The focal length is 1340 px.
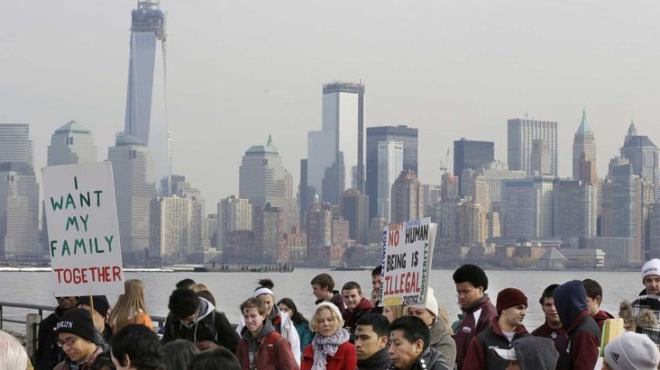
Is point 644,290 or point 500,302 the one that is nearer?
point 500,302

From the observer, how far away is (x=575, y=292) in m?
8.39

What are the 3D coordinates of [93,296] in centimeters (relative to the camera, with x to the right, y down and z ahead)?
(-179, 84, 1016)

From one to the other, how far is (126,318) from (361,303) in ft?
10.2

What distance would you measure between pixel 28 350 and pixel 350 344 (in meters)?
8.38

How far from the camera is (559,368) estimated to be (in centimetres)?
847

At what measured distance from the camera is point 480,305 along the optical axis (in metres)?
9.11

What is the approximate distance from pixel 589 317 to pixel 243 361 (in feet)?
8.25

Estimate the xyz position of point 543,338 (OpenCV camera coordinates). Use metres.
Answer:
(1.20, 0.87, 7.59)

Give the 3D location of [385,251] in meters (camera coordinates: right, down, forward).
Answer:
(0.42, 0.50, 10.07)

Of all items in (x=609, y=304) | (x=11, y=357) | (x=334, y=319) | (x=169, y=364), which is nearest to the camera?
(x=11, y=357)

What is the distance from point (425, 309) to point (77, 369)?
236 cm

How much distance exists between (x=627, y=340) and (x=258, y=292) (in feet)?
15.9

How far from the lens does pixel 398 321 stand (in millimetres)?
7303

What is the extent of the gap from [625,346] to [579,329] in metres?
2.42

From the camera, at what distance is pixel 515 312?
8.32m

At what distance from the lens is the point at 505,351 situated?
7485mm

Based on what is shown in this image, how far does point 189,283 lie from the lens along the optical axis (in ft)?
36.1

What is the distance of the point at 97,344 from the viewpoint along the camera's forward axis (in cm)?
817

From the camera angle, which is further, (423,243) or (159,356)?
(423,243)

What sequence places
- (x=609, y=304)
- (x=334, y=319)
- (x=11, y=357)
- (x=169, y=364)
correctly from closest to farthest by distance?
(x=11, y=357) < (x=169, y=364) < (x=334, y=319) < (x=609, y=304)

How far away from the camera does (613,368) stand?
601 cm

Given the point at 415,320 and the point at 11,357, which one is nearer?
the point at 11,357
